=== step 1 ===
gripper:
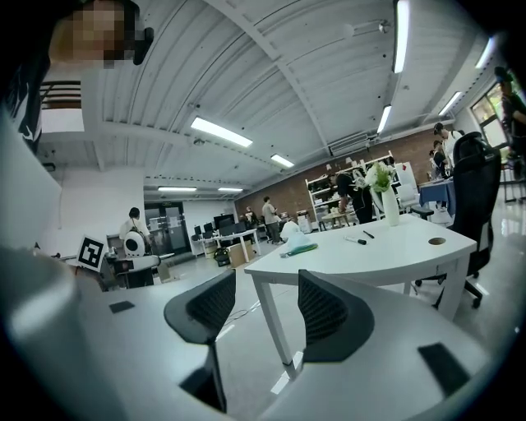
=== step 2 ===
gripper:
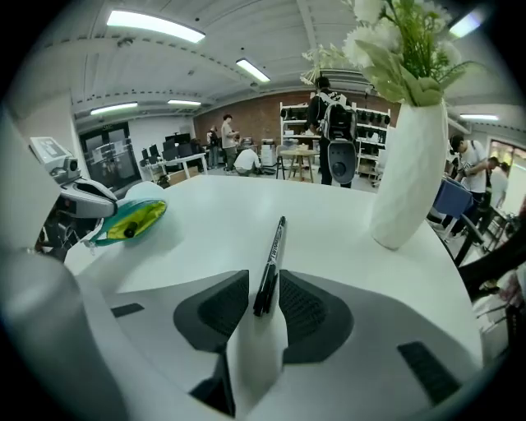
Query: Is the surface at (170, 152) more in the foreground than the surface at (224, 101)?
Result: yes
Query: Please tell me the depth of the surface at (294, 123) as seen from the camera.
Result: About 3.27 m.
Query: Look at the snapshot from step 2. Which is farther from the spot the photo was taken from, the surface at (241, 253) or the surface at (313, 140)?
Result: The surface at (313, 140) is the farther one.
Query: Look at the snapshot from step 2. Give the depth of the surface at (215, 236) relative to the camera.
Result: 0.18 m or so.
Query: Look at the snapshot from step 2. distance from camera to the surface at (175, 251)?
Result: Roughly 0.16 m.
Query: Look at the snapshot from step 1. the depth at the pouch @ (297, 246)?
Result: Looks like 0.59 m.
